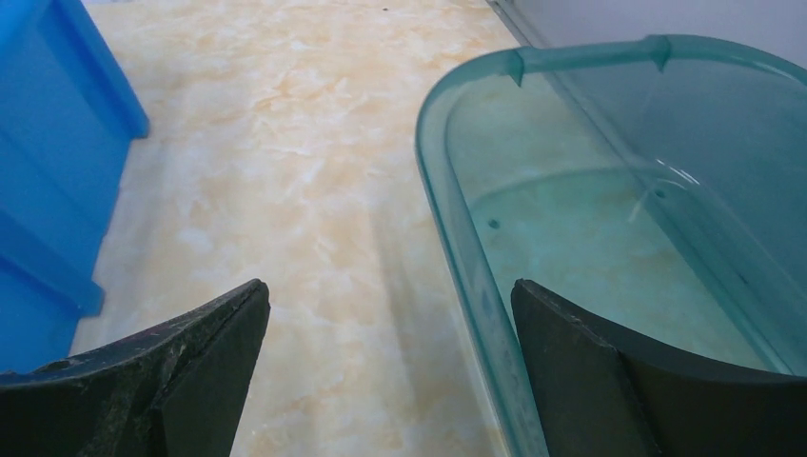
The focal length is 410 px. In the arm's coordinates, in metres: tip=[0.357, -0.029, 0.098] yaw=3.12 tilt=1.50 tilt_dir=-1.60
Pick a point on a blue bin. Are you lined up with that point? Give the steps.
Blue bin: at (74, 119)
Going straight down, the gripper lands at: (389, 364)
Gap right in the picture ≈ -0.177 m
Gap up in the picture ≈ 0.111 m
Picture right, in the arm's axes = (cos(yaw), sin(yaw)) = (cos(3.12), sin(3.12)) = (-1.000, 0.022)
Picture up, in the arm's axes = (-sin(yaw), cos(yaw)) = (-0.022, -1.000)
Move = gap right * picture right + gap up * picture up = -0.177 * (-1.000, 0.022) + 0.111 * (-0.022, -1.000) = (0.175, -0.115) m
Goal = tip + move = (0.357, -0.029) + (0.175, -0.115) = (0.532, -0.144) m
Distance to move = sqrt(0.175^2 + (-0.115)^2) = 0.209 m
Lined up (within 0.02 m)? 0.209 >= 0.02, so no
